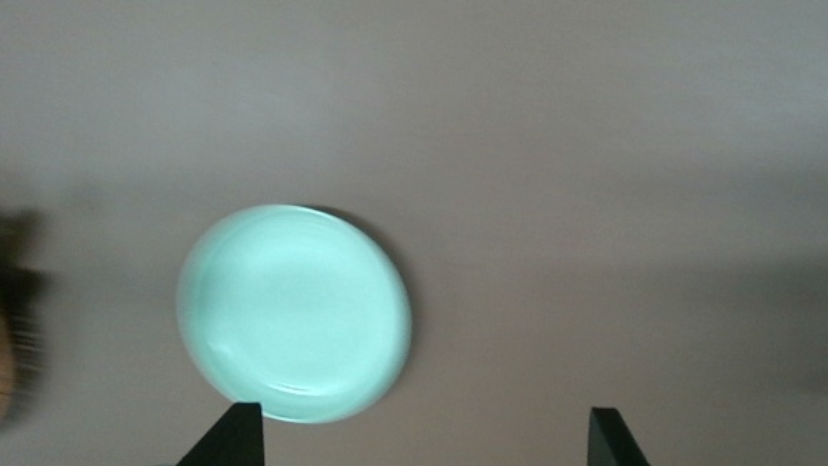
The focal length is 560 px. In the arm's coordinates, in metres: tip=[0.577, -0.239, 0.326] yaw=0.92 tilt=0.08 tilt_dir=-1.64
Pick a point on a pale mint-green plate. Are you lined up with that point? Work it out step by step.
Pale mint-green plate: pixel (293, 305)
Spot straight below the gripper: (473, 250)
Offset right in the image ≈ -0.166 m
Offset up in the image ≈ -0.049 m
Image right, in the arm's axes = (cos(yaw), sin(yaw)) = (cos(0.92), sin(0.92)) = (0.606, 0.796)
Image up, in the arm's axes = (-sin(yaw), cos(yaw)) = (-0.796, 0.606)
Move = offset right · image right + offset up · image up = -0.166 · (0.606, 0.796) + (-0.049) · (-0.796, 0.606) = (-0.062, -0.162) m
New position = tip + move = (0.577, -0.239) + (-0.062, -0.162) = (0.515, -0.401) m
Length of the move = √((-0.062)² + (-0.162)²) = 0.173 m
Lined up (within 0.02 m)? 0.173 ≥ 0.02, so no
